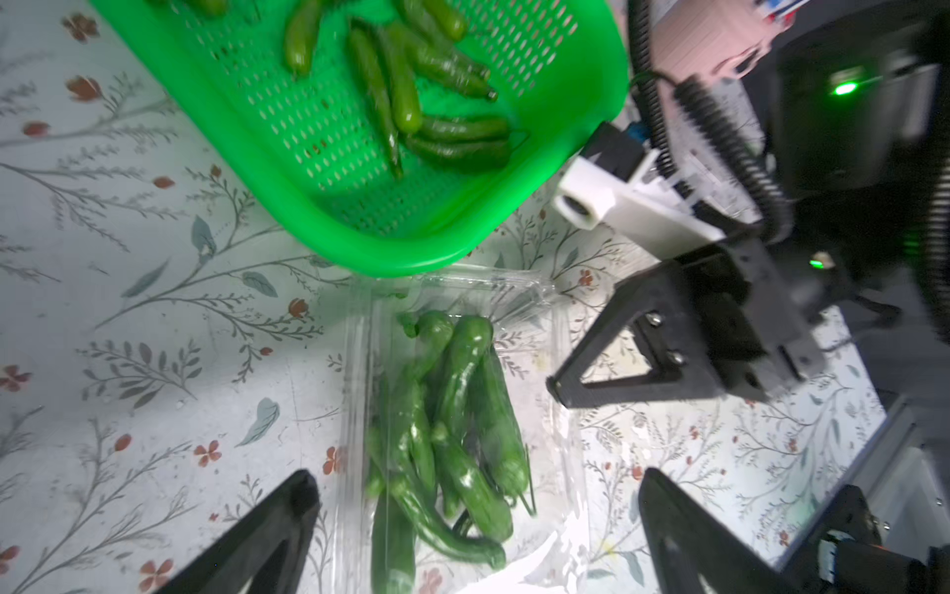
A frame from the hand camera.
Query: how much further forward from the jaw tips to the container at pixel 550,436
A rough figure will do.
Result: around 0.13 m
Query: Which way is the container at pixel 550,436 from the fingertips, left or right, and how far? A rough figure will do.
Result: right: 0.06 m
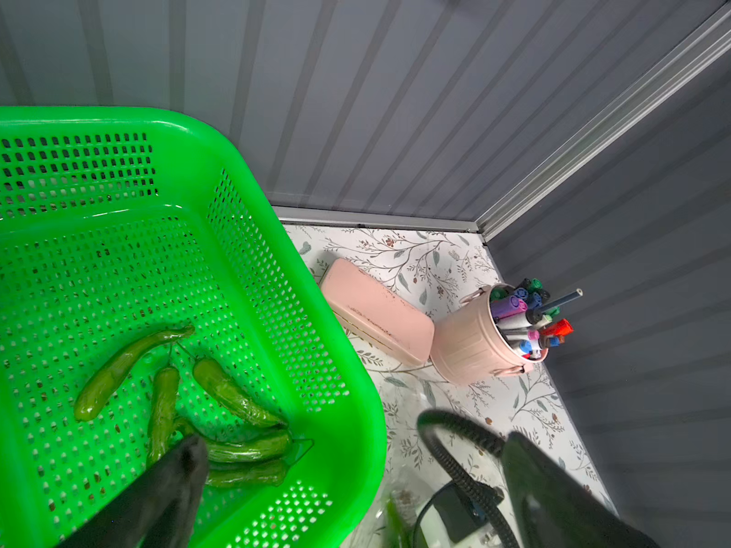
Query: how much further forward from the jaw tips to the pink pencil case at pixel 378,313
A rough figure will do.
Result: around 0.26 m
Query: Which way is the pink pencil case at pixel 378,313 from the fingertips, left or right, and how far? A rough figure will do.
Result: right: 0.03 m
